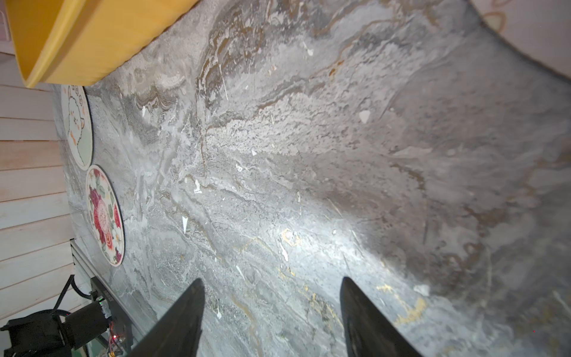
What's the lateral misalignment of the shallow yellow plastic storage box at [76, 39] relative to the jaws? Reply in plain English.
It's 6.4 inches left.
in gripper-cam coordinates, is the shallow yellow plastic storage box at [76, 39] an up move or a down move? Reply in plain English.
Up, toward the shallow yellow plastic storage box at [76, 39].
Tell me how much farther the gripper must advance to line up with the shallow yellow plastic storage box at [76, 39]. Reply in plain English.
About 4.9 inches along the axis.
